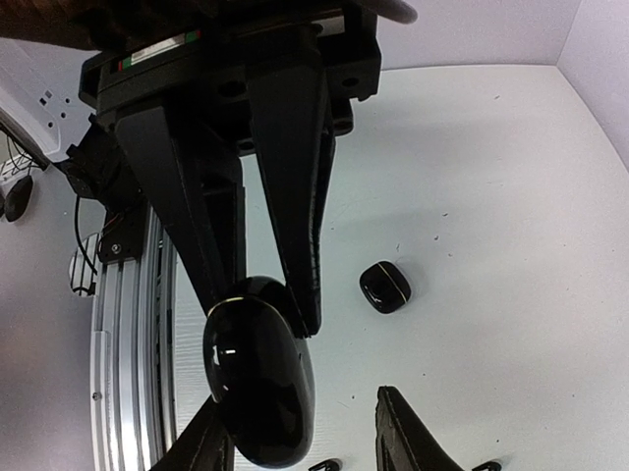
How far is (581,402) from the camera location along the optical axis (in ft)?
0.856

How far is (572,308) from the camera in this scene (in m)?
0.310

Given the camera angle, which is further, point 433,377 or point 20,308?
point 20,308

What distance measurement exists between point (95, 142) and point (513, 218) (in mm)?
511

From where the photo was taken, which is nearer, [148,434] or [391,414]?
[391,414]

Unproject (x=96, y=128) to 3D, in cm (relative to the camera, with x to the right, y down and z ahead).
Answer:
(-24.4, -12.5, 32.5)

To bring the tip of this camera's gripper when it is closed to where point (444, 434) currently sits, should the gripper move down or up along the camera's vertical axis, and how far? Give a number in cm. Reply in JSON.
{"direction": "down", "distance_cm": 14.8}

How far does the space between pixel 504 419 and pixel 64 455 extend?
0.540 metres

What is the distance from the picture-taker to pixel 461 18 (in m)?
0.424

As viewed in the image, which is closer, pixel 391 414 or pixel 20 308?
pixel 391 414

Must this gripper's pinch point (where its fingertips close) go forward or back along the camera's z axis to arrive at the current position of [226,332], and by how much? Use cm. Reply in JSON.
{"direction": "back", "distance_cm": 1.7}

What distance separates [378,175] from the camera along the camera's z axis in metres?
0.425

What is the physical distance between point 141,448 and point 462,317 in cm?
39.2

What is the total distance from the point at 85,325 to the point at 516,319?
0.539 metres

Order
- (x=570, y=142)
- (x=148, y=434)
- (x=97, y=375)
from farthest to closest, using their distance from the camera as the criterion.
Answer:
(x=570, y=142) > (x=97, y=375) > (x=148, y=434)

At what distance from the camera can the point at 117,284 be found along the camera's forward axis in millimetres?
399

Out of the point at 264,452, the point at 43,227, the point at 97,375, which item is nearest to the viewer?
the point at 264,452

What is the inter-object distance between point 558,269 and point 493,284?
3.81 inches

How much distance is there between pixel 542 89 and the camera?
0.462 metres

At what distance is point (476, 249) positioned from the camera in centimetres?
36.2

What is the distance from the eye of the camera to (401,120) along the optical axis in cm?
46.2

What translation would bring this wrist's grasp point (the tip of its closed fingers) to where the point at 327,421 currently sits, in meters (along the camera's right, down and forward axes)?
(0.021, 0.135, 0.213)

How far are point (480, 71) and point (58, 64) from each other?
2.054 feet

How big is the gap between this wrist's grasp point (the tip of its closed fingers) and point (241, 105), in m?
0.097

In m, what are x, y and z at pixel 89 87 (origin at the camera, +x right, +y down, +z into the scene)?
(-0.074, -0.050, 0.091)

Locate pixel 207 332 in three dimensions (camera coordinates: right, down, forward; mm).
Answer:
(-25, 24, 79)

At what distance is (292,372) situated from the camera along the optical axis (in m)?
0.078
